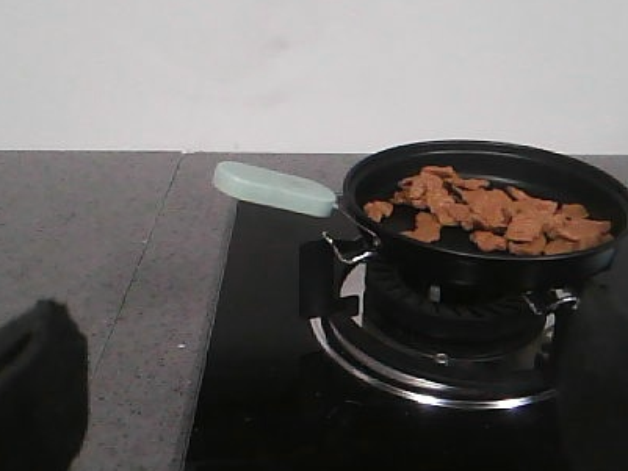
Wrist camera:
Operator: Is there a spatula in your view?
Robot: No, I don't see a spatula.
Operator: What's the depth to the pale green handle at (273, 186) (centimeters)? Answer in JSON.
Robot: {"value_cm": 37.8}
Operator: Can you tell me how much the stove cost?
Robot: I can't tell the stove's price from a photo.
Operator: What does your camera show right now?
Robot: I see a black pan with a pale green handle holding brown, meat-like pieces on a black stove burner, with a speckled grey countertop and a plain light wall around it.
